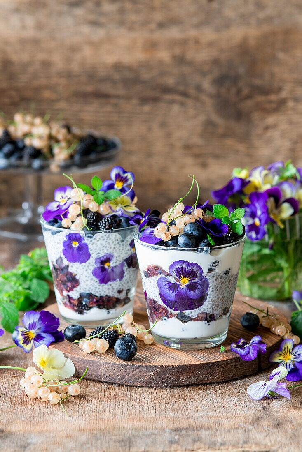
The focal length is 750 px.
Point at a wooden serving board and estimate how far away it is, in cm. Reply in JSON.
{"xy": [172, 360], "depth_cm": 56.4}
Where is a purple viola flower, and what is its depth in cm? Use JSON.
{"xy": [183, 286], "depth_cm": 55.1}
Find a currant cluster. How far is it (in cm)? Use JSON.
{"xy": [47, 387], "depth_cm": 55.4}
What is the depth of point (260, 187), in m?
0.705
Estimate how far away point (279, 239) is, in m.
0.702
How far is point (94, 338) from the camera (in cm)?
58.3
